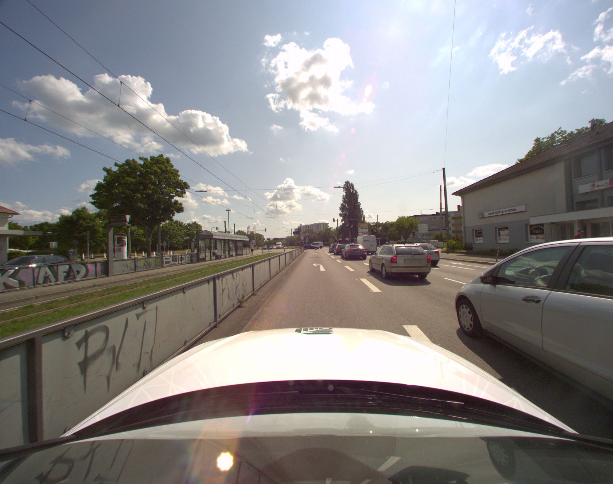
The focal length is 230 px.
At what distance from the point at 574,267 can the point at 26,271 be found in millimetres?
15260

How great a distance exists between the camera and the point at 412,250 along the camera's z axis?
9.54 m

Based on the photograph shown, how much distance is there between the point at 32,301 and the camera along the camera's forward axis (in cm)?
751

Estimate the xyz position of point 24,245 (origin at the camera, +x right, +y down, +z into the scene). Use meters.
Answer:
(-51.60, 0.80, 41.34)

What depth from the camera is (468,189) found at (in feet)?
79.4

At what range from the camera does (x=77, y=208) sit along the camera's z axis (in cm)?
3905

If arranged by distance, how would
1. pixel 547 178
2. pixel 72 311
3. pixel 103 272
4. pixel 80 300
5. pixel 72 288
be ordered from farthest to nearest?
pixel 547 178 → pixel 103 272 → pixel 72 288 → pixel 80 300 → pixel 72 311

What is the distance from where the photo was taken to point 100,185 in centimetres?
2402

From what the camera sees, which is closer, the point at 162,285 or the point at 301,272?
the point at 162,285

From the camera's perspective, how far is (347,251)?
21.3 m

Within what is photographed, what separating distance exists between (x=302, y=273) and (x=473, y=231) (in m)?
22.0

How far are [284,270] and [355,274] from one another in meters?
3.68

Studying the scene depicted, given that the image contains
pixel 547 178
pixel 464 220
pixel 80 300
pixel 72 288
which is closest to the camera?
pixel 80 300

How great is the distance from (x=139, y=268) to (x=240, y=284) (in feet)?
43.8

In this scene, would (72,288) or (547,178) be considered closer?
(72,288)

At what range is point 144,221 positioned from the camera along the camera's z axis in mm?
27303

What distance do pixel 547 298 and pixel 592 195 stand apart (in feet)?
62.7

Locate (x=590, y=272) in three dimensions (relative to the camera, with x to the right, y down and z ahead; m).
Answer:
(2.48, 0.28, 2.03)

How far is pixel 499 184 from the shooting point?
68.2 feet

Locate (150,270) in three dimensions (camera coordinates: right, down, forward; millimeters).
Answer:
(-10622, 1978, 15197)

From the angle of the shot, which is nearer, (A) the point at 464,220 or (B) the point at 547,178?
(B) the point at 547,178

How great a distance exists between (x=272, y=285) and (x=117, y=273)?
11.1m

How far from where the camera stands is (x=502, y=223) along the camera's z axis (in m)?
20.6
